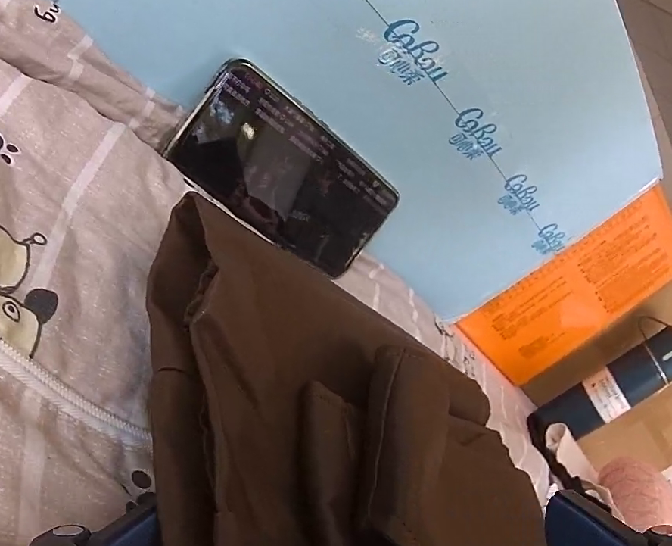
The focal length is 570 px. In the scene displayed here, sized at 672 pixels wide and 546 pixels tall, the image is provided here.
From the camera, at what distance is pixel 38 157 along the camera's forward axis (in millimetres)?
193

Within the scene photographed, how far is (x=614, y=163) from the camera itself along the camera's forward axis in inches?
17.28

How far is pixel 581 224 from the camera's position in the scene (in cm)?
49.1

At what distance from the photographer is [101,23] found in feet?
0.78

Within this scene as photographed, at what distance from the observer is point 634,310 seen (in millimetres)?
645

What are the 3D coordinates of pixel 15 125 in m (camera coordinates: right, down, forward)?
(-0.123, -0.061, 0.189)

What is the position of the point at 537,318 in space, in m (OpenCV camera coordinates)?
(0.237, 0.049, 0.635)

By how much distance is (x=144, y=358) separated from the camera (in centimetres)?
17.8

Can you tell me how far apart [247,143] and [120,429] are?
0.18 meters

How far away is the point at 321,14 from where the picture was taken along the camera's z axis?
272mm

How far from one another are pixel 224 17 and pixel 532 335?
0.53 meters

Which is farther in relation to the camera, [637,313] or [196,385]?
[637,313]

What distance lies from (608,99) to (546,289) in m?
0.28

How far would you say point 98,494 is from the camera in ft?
0.42

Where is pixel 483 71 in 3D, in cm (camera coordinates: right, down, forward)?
(8.9, -12.8, 33.0)

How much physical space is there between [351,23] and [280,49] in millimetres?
40

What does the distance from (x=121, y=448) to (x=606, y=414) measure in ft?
2.11

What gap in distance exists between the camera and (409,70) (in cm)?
31.5

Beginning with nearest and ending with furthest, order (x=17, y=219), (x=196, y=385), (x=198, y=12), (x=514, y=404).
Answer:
(x=196, y=385) < (x=17, y=219) < (x=198, y=12) < (x=514, y=404)

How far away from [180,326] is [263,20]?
181mm

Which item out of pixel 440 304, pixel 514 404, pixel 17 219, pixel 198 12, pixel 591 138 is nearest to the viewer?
pixel 17 219

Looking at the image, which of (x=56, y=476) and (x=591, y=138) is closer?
(x=56, y=476)

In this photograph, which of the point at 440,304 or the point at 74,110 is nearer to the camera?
the point at 74,110
